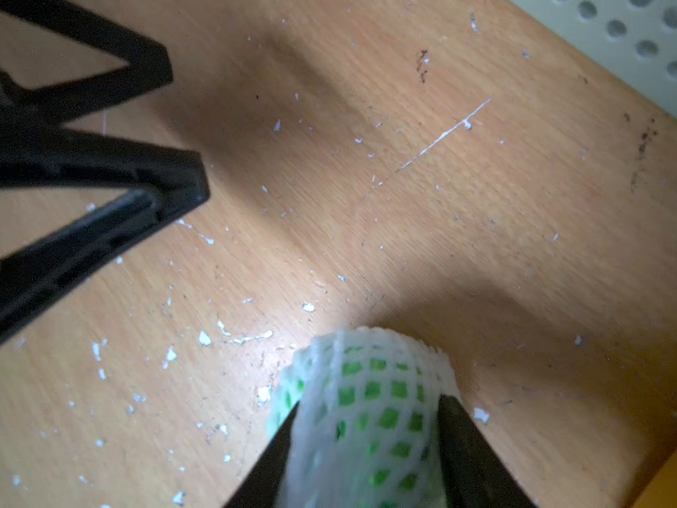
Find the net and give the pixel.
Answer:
(367, 383)

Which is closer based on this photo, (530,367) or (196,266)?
(530,367)

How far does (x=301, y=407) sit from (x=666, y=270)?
169mm

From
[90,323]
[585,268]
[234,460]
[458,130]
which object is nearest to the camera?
[585,268]

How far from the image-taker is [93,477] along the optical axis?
201 millimetres

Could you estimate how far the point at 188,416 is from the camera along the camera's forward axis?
7.27 inches

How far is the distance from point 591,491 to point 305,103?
0.786 feet

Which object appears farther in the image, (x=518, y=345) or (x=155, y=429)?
(x=155, y=429)

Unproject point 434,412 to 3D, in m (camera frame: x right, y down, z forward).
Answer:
(0.028, 0.043, 0.080)

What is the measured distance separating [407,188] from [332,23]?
0.112 meters

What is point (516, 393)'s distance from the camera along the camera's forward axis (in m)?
0.130

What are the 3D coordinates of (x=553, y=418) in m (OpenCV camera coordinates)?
(0.102, 0.073, 0.125)

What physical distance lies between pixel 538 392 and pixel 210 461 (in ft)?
0.608

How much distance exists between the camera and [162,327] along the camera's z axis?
196 millimetres

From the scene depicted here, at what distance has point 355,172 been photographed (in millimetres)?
165

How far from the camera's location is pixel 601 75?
130mm

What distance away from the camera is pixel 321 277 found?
166 mm

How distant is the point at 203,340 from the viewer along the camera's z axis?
18.6 cm
